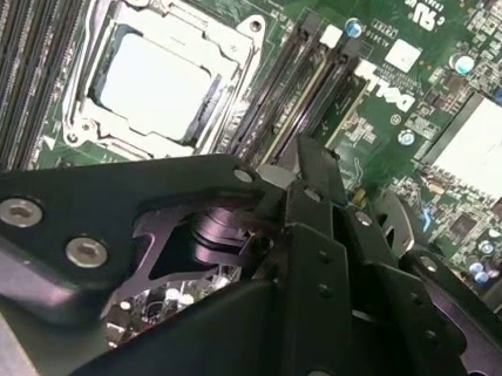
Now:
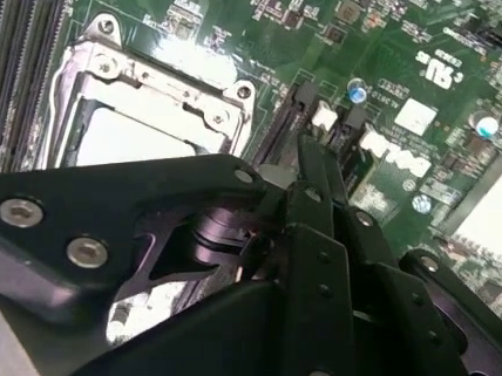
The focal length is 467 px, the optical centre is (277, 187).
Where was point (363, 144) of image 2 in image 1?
[356, 72]
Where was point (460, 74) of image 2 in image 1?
[442, 18]
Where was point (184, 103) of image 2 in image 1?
[204, 32]
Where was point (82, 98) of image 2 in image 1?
[114, 24]
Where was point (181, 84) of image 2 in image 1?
[201, 15]
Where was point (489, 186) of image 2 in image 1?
[464, 121]
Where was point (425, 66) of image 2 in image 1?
[412, 9]
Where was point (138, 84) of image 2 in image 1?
[165, 13]
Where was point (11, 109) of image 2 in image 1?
[49, 33]
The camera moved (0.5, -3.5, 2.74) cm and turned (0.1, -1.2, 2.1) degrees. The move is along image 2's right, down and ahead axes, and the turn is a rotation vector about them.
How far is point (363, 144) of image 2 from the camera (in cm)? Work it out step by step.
Match in image 1: (356, 72)
Lens distortion: small
Corrected for the turn = (356, 72) rotated by (-0.1, 1.2, -2.1) degrees = (362, 69)
Disparity in y = 69 - 144 = -75 px
Pixels from centre = 69 - 187 = -118 px
Depth = (focal length * move down - pixels from centre * move ahead) / disparity = (467 * (-3.5) - (-118) * 2.74) / (-75) = (-1634.5 - (-323.32)) / (-75) = -1311.18 / (-75) = 17.5 cm
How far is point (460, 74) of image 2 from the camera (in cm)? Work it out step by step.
Match in image 1: (442, 18)
Lens distortion: small
Corrected for the turn = (442, 18) rotated by (-0.1, 1.2, -2.1) degrees = (447, 12)
Disparity in y = 12 - 74 = -62 px
Pixels from centre = 12 - 187 = -175 px
Depth = (focal length * move down - pixels from centre * move ahead) / disparity = (467 * (-3.5) - (-175) * 2.74) / (-62) = (-1634.5 - (-479.5)) / (-62) = -1155 / (-62) = 18.6 cm
